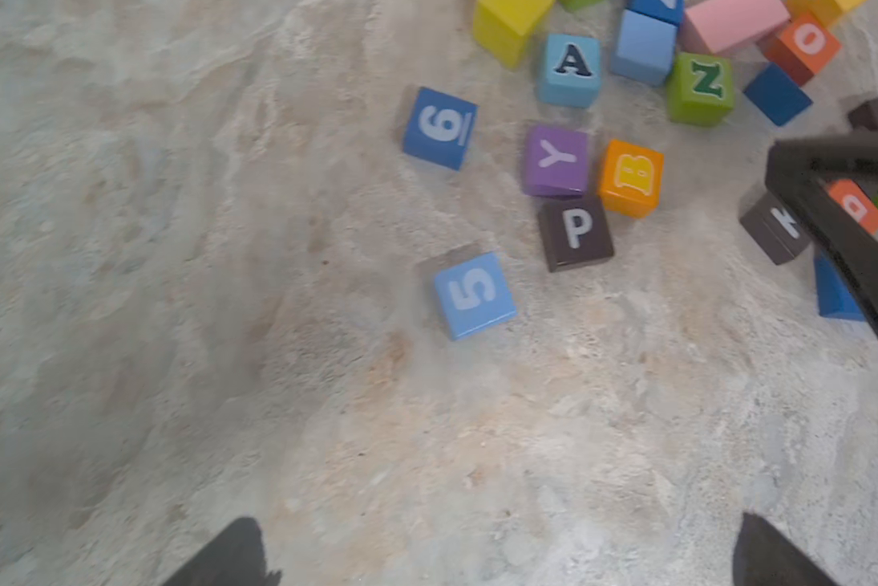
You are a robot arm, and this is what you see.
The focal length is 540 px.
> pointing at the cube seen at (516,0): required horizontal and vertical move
Right 0.3 inches, up 2.4 inches
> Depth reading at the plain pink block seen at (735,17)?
About 11.7 inches
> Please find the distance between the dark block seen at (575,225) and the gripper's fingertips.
About 6.7 inches
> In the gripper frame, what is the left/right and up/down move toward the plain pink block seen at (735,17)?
Right 5.1 inches, up 2.0 inches
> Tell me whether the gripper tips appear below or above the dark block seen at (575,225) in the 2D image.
Below
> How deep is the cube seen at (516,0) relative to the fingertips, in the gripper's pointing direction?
About 8.6 inches
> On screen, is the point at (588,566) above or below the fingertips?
Below
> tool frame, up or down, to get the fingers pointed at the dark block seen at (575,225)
Down
